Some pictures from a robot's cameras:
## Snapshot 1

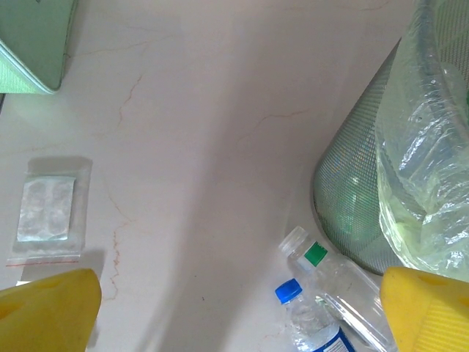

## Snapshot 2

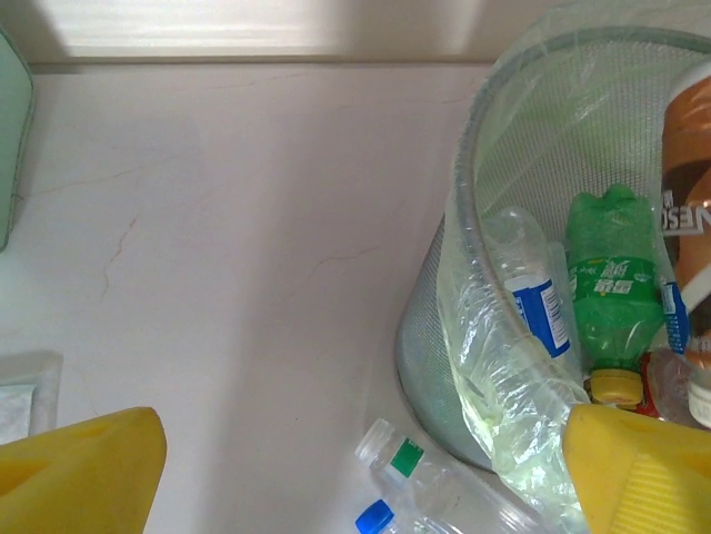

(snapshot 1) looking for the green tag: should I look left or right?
Right.
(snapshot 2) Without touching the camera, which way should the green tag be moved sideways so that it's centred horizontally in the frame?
Left.
